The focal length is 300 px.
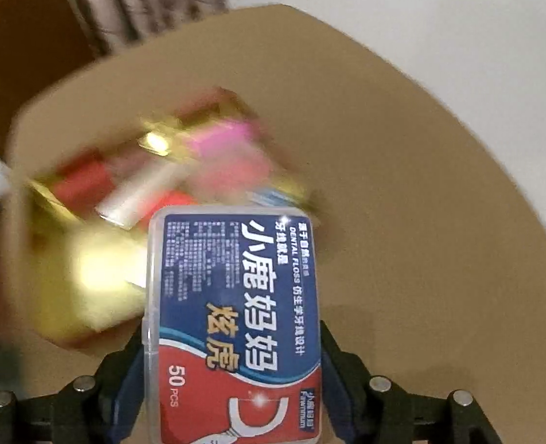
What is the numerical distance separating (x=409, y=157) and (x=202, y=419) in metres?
0.343

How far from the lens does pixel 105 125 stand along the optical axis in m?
0.365

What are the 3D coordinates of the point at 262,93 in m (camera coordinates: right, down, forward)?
(-0.011, -0.176, 0.386)

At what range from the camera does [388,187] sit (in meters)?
0.307

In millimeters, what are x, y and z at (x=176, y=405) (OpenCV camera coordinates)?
(-29, 58, 78)

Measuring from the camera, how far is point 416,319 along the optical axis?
0.772 ft

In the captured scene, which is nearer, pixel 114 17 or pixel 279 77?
pixel 279 77

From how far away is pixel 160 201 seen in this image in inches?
10.62

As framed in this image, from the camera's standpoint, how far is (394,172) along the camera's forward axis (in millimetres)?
318

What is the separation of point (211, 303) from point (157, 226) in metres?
0.033

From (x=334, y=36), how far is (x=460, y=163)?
1.114 ft

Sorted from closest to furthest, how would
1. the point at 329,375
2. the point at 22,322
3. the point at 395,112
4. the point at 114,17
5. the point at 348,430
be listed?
the point at 348,430, the point at 329,375, the point at 22,322, the point at 395,112, the point at 114,17

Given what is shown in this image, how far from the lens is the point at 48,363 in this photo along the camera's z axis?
0.202 m

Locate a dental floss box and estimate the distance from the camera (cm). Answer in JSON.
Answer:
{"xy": [234, 331], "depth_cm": 9.0}

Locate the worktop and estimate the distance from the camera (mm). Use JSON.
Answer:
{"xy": [432, 248], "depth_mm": 270}

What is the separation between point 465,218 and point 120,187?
0.379 m

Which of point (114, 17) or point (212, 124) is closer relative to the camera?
point (212, 124)

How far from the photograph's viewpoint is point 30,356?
0.664 feet

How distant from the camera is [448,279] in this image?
0.833ft
